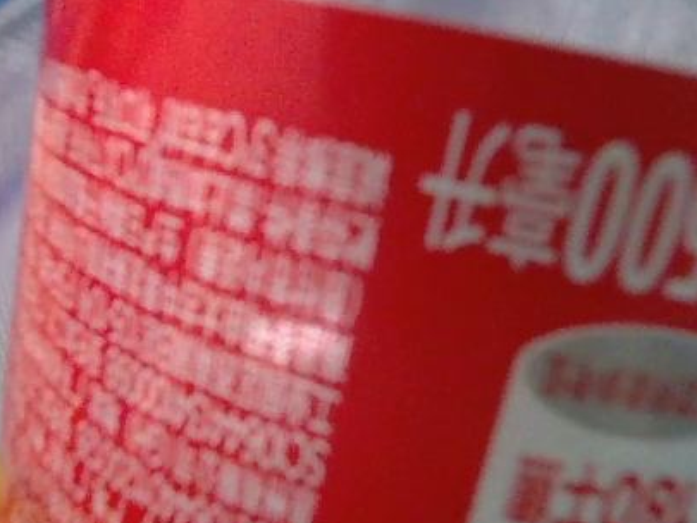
What depth does the camera see the raised bottle at pixel column 451, row 322 at in cm?
=> 4.4
How far back from the lens is the spot at column 420, row 520 in cm?
=> 4.6
Give the depth of the spot at column 436, row 267 relative to the camera. (in cm)
=> 4.3
Work out how far the spot at column 420, row 159 is from the camera's viewpoint. (in cm)
=> 4.2
